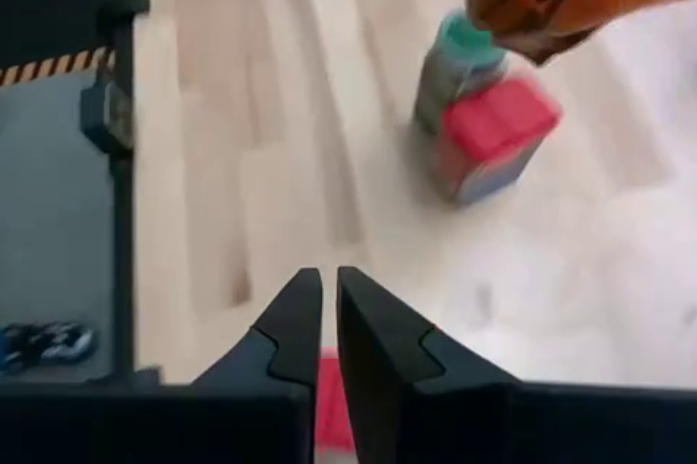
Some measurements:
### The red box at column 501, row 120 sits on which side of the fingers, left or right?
right

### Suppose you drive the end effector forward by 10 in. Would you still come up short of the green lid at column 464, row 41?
no

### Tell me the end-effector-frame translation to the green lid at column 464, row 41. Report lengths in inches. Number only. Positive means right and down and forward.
(4.1, -1.8, 8.5)

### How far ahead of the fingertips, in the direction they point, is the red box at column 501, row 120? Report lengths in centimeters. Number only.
20.3

